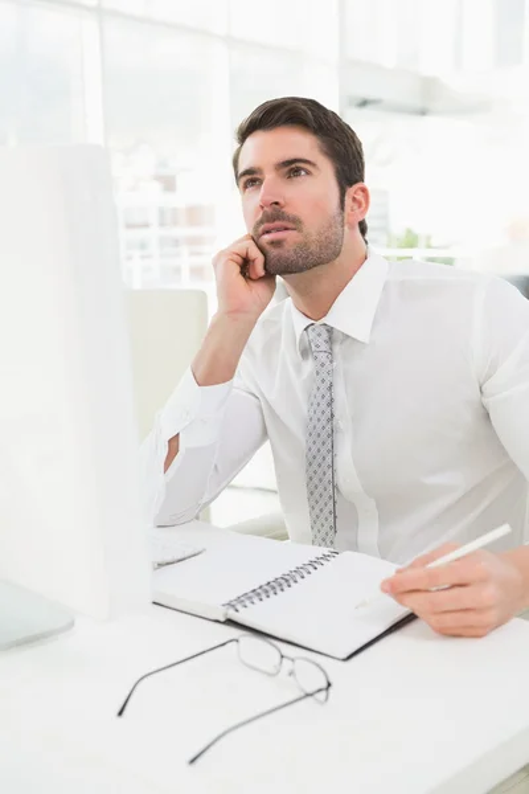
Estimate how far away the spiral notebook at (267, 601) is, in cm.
96.7
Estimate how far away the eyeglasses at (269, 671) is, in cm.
80.0
